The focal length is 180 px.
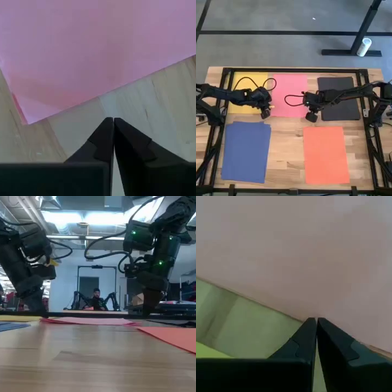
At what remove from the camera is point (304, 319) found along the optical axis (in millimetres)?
123

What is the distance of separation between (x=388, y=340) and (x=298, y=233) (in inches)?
4.10

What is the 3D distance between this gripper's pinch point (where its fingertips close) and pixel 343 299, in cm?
3.3

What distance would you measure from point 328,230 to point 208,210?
3.84 inches

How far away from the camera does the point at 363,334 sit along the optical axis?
0.121m

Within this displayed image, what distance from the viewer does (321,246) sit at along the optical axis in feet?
0.449

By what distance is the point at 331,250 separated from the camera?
13.6cm

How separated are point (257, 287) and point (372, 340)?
89 millimetres

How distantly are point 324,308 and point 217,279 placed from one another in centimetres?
8.0

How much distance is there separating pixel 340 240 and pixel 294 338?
0.095 meters

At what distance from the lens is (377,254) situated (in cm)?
13.6

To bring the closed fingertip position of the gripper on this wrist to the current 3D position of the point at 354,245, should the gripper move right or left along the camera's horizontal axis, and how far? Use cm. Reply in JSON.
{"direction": "right", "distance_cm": 3.3}

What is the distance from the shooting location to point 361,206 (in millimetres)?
144

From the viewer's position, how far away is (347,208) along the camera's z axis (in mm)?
144

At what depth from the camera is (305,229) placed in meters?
0.140

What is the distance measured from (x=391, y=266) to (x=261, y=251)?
0.101m

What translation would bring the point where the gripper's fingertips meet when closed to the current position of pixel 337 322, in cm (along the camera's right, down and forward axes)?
(1.6, 0.0, 1.4)

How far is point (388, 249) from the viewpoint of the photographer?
13.7 centimetres

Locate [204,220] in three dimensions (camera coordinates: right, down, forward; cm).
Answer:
(-7.1, -5.8, 14.2)

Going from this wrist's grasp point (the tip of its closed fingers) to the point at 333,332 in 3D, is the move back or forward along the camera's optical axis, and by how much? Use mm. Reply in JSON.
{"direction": "back", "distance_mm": 28}

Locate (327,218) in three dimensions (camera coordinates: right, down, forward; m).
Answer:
(0.027, -0.061, 0.142)

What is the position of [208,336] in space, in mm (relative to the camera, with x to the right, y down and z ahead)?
(-58, 29, 120)
